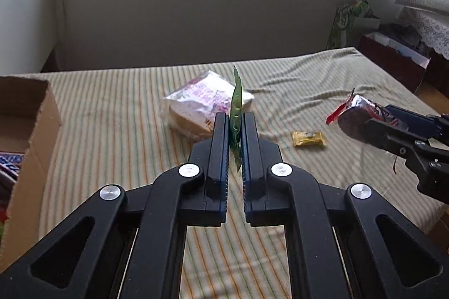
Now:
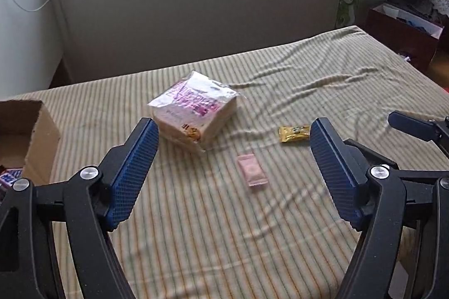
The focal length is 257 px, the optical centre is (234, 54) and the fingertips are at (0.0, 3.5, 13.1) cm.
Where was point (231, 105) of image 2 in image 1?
[246, 107]
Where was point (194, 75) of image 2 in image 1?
[210, 75]
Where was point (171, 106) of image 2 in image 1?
[192, 102]
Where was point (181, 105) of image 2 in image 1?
[201, 101]
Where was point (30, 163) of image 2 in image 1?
[34, 147]
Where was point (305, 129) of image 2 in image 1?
[317, 135]
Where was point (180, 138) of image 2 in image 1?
[201, 134]
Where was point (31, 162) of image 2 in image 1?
[34, 146]
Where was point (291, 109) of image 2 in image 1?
[301, 116]
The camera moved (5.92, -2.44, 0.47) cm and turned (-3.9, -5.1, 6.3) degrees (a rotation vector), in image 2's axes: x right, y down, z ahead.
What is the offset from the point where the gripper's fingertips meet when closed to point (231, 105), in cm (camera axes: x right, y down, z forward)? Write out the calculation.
Same point in image 1: (246, 107)
Lens distortion: small
Without the rotation = (246, 107) rotated by (3.9, 5.1, -6.3) degrees = (274, 87)
Disparity in x = 274 - 231 = 43 px
Pixels from centre = 274 - 234 = 40 px
Depth = (focal length × move right - pixels from centre × move ahead) / disparity = (257 × 5.92 - 40 × 0.47) / 43 = (1521.44 - 18.8) / 43 = 1502.64 / 43 = 34.9 cm
Right of the camera ≈ -0.5 cm
Down from the camera ≈ 7.1 cm
From the fingertips = (right, down, depth) - fingertips = (-0.5, 7.1, 34.9) - (0.0, 3.5, 13.1) = (-0.5, 3.6, 21.8) cm
Between the fingers? no
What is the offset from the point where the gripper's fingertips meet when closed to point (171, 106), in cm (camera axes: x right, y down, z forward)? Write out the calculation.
Same point in image 1: (192, 102)
Lens distortion: small
Without the rotation = (192, 102) rotated by (3.9, 5.1, -6.3) degrees = (220, 87)
Disparity in x = 220 - 171 = 49 px
Pixels from centre = 220 - 234 = -14 px
Depth = (focal length × move right - pixels from centre × move ahead) / disparity = (257 × 5.92 - (-14) × 0.47) / 49 = (1521.44 - (-6.58)) / 49 = 1528.02 / 49 = 31.2 cm
Right of the camera ≈ -7.9 cm
Down from the camera ≈ 6.6 cm
From the fingertips = (right, down, depth) - fingertips = (-7.9, 6.6, 31.2) - (0.0, 3.5, 13.1) = (-7.9, 3.1, 18.1) cm
Between the fingers? no
